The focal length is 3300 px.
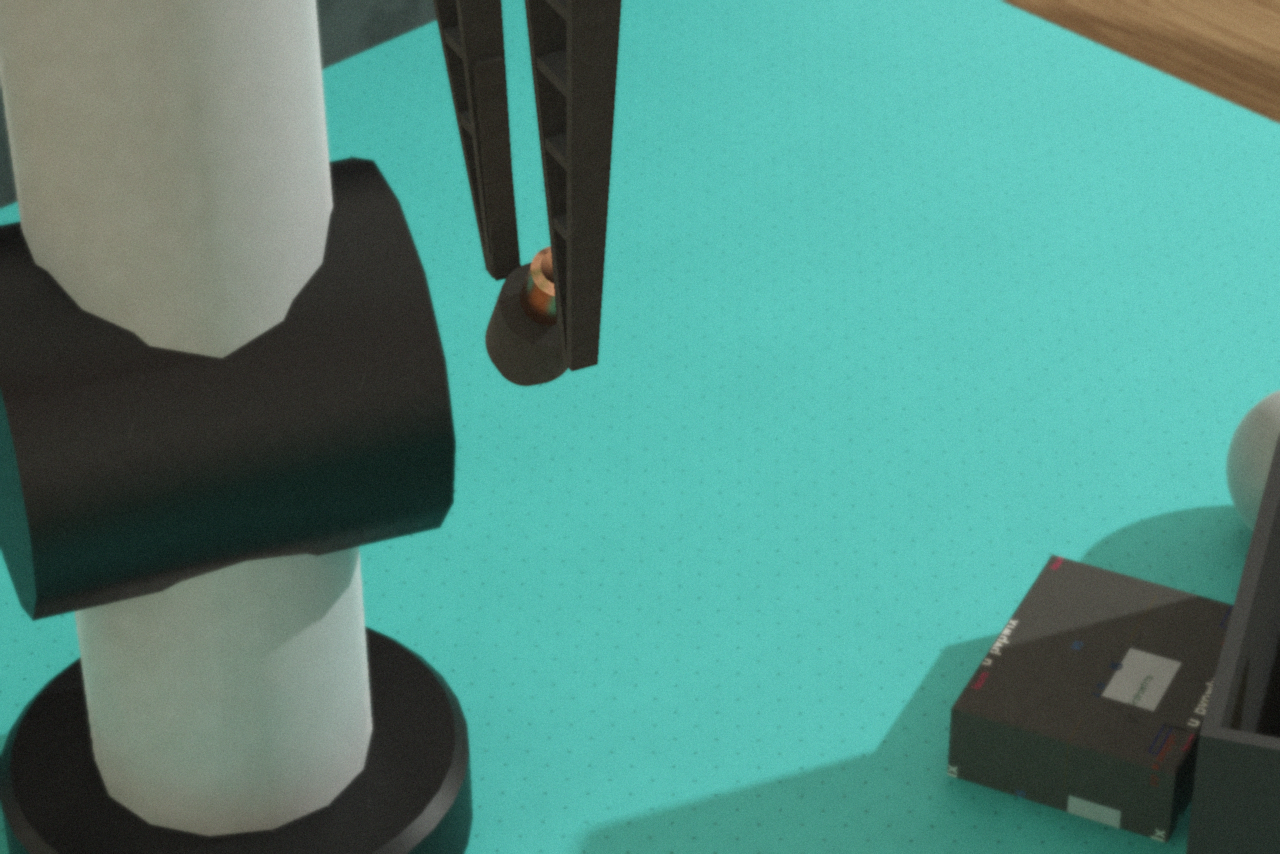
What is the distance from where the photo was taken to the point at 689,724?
1.05m

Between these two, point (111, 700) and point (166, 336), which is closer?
point (166, 336)

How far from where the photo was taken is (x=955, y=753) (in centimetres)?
102.0

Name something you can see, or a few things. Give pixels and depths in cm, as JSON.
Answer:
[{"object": "box", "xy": [1094, 698], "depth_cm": 101.3}]

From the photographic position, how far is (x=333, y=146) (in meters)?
1.35

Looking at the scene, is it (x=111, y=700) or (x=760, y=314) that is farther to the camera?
(x=760, y=314)

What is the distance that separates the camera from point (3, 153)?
130.2 cm

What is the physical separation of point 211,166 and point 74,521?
0.333 ft

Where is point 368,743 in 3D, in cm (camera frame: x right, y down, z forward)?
(-8.1, 9.5, 98.8)

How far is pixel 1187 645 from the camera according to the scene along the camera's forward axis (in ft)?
3.39

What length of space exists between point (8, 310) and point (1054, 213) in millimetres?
556

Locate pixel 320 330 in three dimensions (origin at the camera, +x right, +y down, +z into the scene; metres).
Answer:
(-0.085, -0.026, 0.872)

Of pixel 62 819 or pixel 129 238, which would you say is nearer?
pixel 129 238

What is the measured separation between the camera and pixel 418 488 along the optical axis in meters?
0.90

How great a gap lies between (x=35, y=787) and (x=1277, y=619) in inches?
14.41

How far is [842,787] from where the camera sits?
3.356 ft

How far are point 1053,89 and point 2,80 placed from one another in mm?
632

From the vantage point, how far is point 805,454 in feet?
3.84
